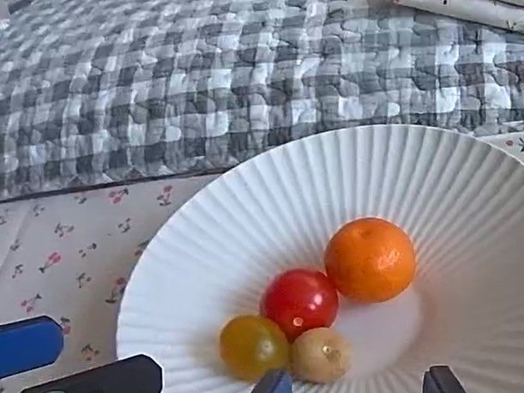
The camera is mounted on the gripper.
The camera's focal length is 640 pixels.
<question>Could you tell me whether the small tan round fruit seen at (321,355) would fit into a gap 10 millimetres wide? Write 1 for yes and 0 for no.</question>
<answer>0</answer>
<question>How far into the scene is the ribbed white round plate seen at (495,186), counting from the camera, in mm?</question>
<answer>about 316 millimetres</answer>
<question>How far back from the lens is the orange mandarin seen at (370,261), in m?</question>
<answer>about 0.295 metres</answer>
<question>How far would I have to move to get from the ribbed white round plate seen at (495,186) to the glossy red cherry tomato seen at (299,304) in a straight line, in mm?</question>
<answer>about 113 millimetres</answer>
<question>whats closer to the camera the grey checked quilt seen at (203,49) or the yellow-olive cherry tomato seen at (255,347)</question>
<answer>the yellow-olive cherry tomato</answer>
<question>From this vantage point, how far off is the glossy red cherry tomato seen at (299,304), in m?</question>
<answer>about 0.291 metres</answer>
